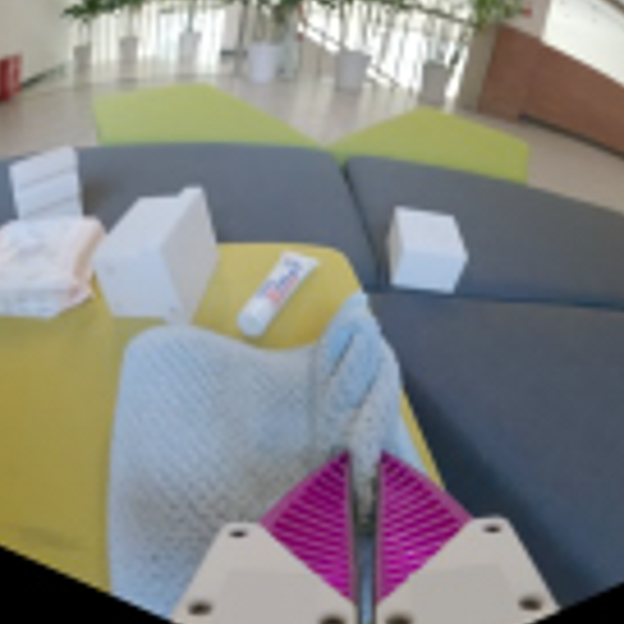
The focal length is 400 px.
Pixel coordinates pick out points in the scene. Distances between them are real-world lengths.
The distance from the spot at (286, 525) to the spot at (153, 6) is 255.3 inches.
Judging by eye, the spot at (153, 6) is 164.2 inches from the camera.
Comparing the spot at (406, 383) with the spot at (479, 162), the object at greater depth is the spot at (479, 162).
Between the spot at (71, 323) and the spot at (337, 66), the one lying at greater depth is the spot at (337, 66).
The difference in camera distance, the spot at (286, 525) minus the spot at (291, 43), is -133.5 inches.
